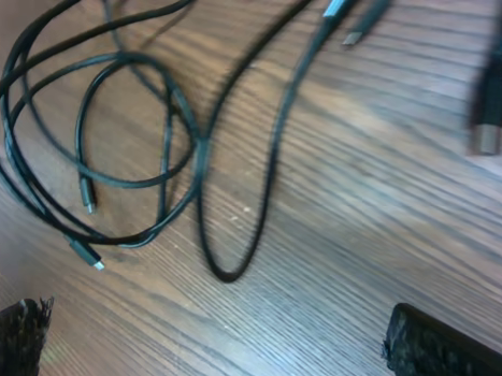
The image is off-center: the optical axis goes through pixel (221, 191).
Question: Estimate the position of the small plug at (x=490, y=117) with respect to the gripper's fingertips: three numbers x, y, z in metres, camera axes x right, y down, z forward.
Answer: 0.121, -0.068, 0.060

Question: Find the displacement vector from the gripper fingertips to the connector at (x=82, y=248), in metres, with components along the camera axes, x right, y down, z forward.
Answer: -0.102, 0.007, 0.161

